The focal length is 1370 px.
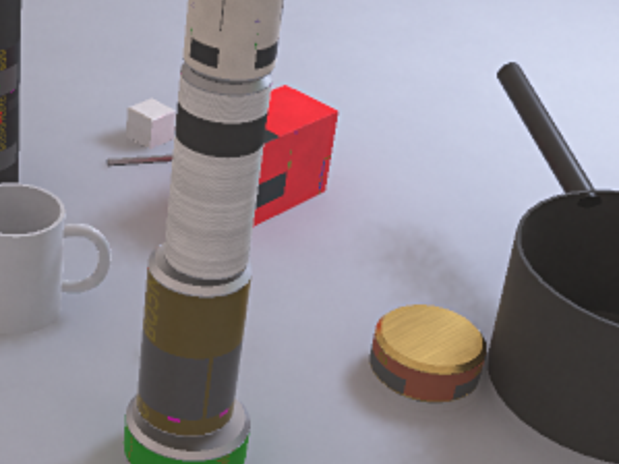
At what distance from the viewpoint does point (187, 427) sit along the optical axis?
2.926 ft

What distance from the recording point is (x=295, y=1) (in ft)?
5.387

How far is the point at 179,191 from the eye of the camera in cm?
81.5

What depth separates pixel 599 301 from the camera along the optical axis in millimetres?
1151

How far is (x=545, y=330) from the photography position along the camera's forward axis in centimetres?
97.9

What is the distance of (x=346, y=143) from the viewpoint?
135.6 centimetres

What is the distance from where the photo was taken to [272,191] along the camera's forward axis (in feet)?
3.936

